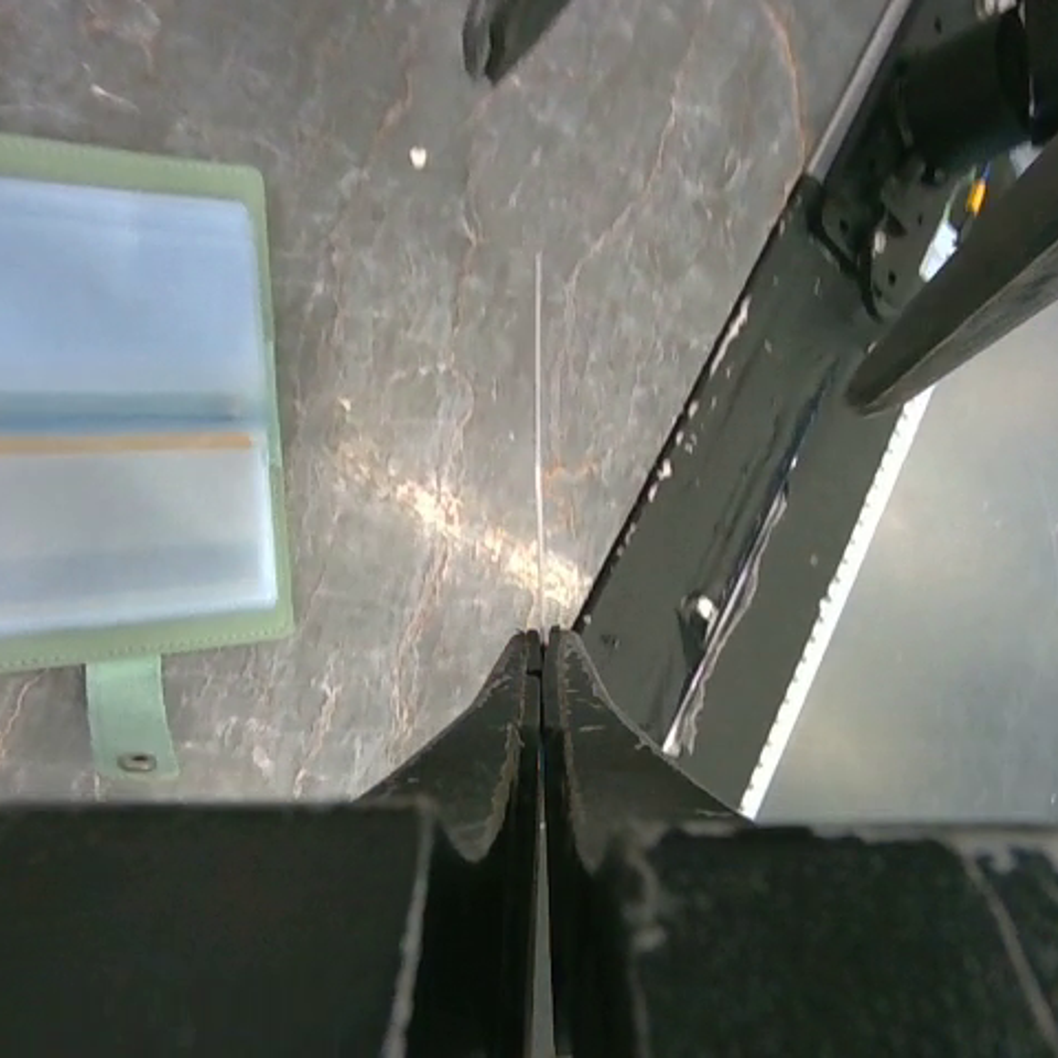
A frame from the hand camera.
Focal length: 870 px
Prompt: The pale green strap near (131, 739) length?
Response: Roughly 0.038 metres.

